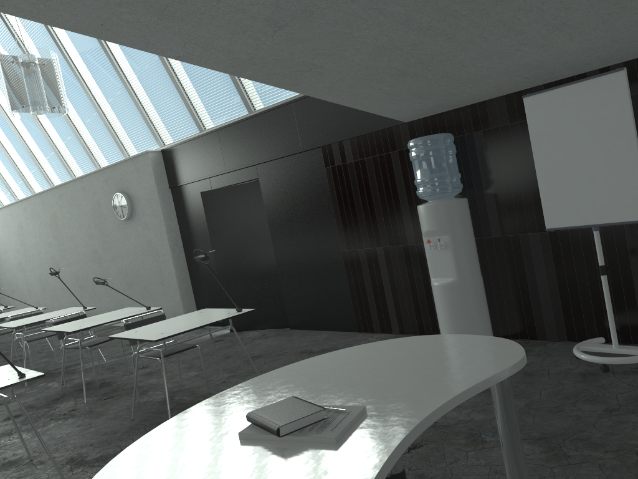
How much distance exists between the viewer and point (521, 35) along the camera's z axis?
3248mm

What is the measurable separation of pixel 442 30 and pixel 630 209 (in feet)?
5.43

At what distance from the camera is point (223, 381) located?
4.83m

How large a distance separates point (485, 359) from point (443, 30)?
79.8 inches

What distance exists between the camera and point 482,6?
2864 mm

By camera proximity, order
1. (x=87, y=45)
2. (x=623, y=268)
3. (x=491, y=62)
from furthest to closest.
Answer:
1. (x=87, y=45)
2. (x=623, y=268)
3. (x=491, y=62)

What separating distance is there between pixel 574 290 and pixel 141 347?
3.32m

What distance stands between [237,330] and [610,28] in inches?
206

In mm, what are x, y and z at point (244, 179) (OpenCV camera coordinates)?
(-897, -717, 6656)

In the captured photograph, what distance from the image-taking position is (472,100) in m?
4.43

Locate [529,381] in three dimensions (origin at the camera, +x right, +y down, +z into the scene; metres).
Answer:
(1.39, 0.94, 3.65)

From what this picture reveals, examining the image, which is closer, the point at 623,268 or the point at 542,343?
the point at 623,268

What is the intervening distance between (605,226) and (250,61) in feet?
9.04

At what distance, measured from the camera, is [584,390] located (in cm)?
336

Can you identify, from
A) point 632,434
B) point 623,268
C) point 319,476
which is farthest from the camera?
point 623,268

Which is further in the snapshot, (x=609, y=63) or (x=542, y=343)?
(x=542, y=343)

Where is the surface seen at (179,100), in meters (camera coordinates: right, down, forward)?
(-1.76, -1.76, 6.98)

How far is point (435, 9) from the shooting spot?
9.42ft

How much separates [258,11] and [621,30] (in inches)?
84.0

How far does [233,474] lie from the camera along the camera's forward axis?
1.33 meters

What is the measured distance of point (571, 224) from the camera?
3775 mm

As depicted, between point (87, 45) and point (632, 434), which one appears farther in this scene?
point (87, 45)

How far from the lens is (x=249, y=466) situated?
1355 mm
